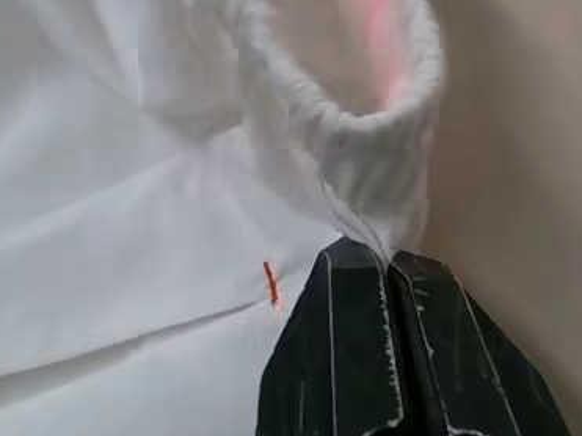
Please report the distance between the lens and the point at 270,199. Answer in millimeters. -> Approximately 110 millimeters.
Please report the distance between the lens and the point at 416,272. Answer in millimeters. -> Approximately 75 millimeters.
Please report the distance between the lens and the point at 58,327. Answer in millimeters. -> Approximately 116 millimeters.
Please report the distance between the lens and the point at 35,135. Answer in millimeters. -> Approximately 138 millimeters.
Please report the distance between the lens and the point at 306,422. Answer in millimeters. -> Approximately 59 millimeters.
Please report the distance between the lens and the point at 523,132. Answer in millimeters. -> Approximately 107 millimeters.
